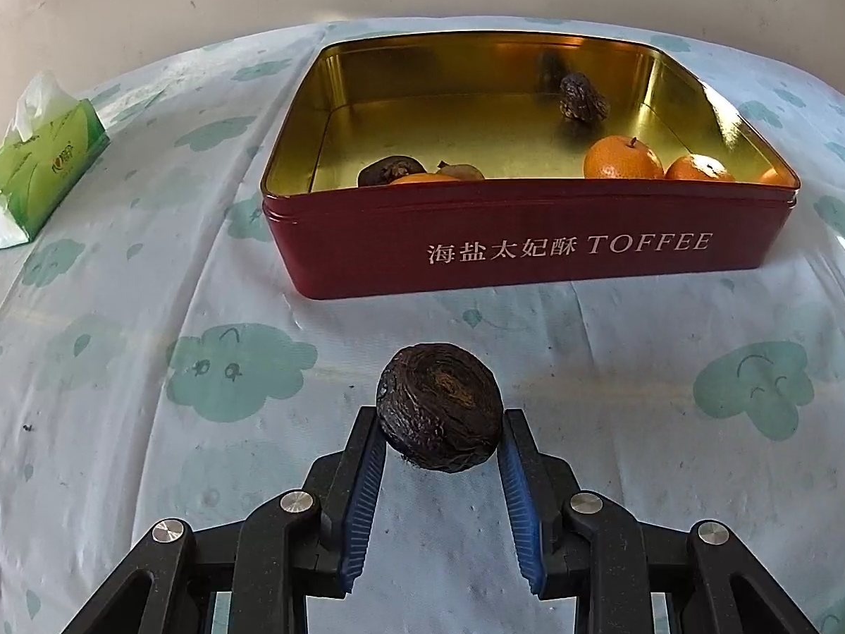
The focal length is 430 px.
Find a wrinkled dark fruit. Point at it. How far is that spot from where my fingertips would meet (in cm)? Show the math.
Where the fingertips would meet: pixel (438, 419), depth: about 13.1 cm
Wrinkled dark fruit: pixel (438, 400), depth: about 10.7 cm
Forward = object depth - fingertip depth = 10.7 - 13.1 = -2.4 cm
Right of the fingertips: about 0.0 cm
Down from the fingertips: about -1.1 cm
Total distance = sqrt(forward^2 + right^2 + down^2) = sqrt((-2.4)^2 + 0.0^2 + (-1.1)^2) = 2.6 cm
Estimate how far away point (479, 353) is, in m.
0.156
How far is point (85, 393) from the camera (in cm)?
14.6
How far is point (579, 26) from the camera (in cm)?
41.5
